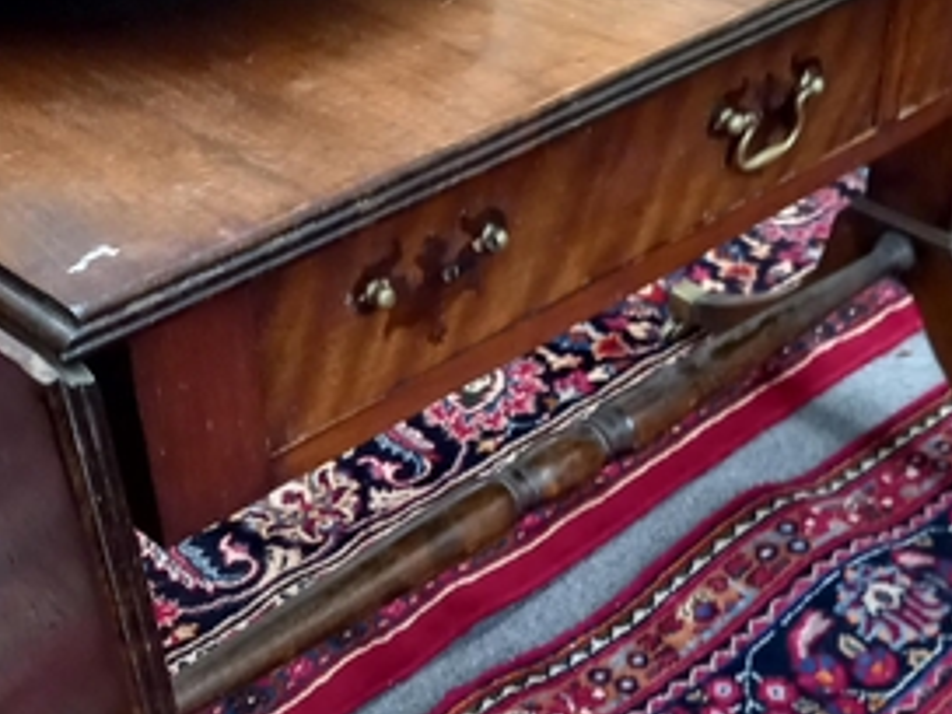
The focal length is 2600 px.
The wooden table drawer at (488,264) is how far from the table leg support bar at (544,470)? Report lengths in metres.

0.39

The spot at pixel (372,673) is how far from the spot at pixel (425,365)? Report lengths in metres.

0.52

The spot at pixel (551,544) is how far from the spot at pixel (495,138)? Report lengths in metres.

0.66

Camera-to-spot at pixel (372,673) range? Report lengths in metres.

1.62

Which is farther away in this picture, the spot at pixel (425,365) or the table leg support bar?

table leg support bar

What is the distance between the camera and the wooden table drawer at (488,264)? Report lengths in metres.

1.13

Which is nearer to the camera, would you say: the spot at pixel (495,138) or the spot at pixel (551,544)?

spot at pixel (495,138)

